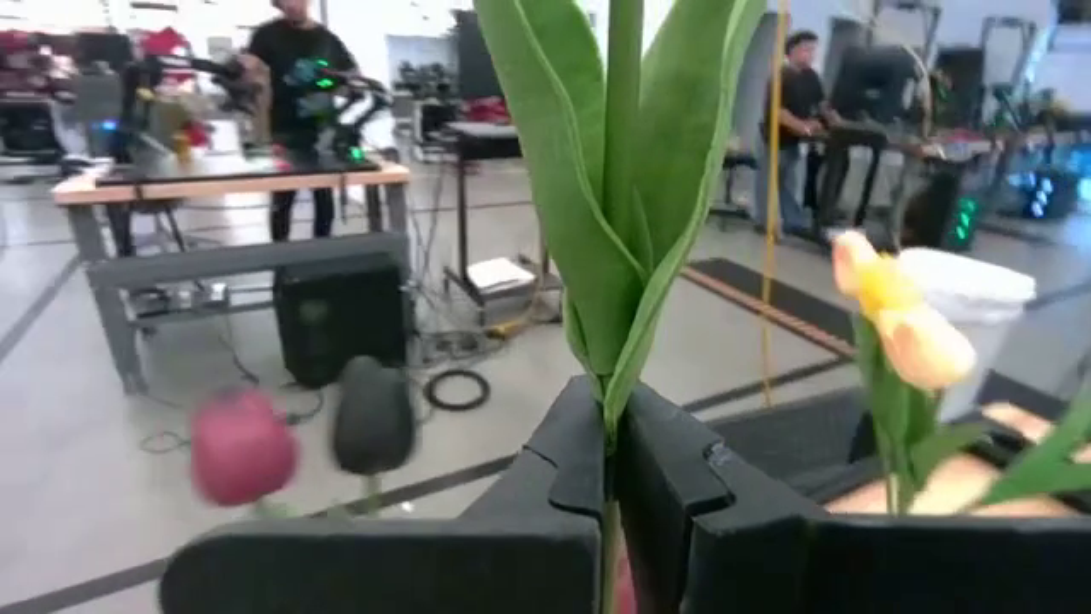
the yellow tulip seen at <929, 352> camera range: 0.29 m
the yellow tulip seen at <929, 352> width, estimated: 0.04 m
